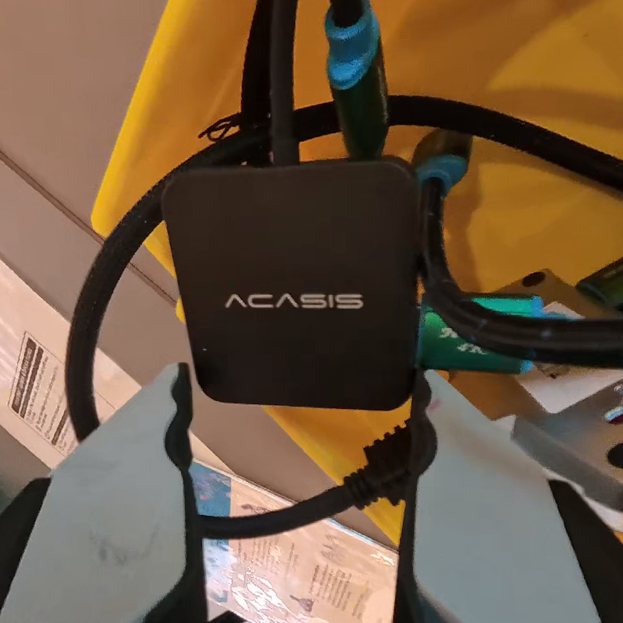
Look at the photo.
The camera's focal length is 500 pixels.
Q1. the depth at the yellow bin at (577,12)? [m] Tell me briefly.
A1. It's about 0.168 metres away.

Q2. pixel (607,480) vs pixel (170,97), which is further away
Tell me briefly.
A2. Pixel (170,97) is the more distant one.

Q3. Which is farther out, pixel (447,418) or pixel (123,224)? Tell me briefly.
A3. Pixel (123,224) is further away.

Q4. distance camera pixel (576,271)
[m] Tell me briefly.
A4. Approximately 0.194 metres.

